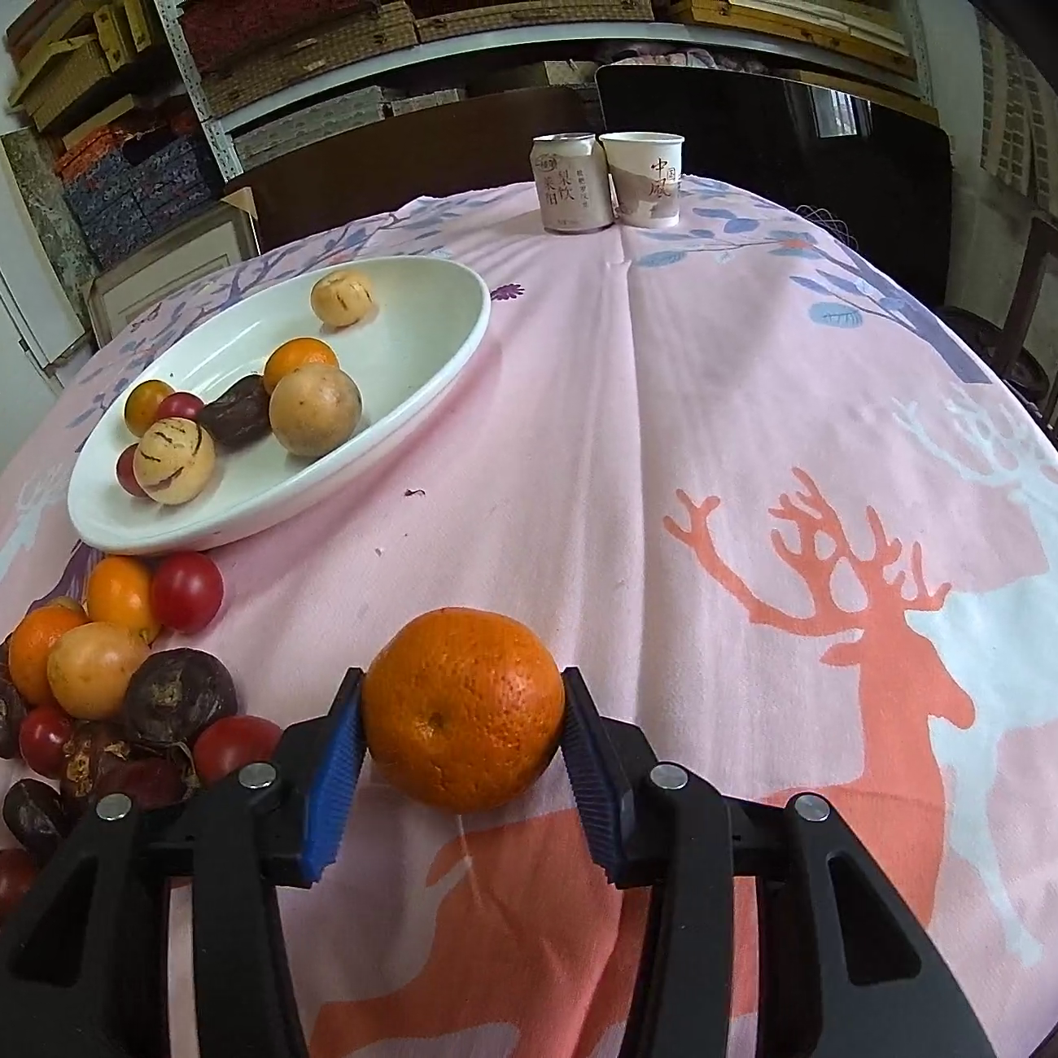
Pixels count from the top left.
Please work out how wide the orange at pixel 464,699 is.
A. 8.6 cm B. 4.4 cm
B.
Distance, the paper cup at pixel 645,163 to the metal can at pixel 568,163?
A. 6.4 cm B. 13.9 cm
A.
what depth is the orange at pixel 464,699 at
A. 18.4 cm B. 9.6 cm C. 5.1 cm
B.
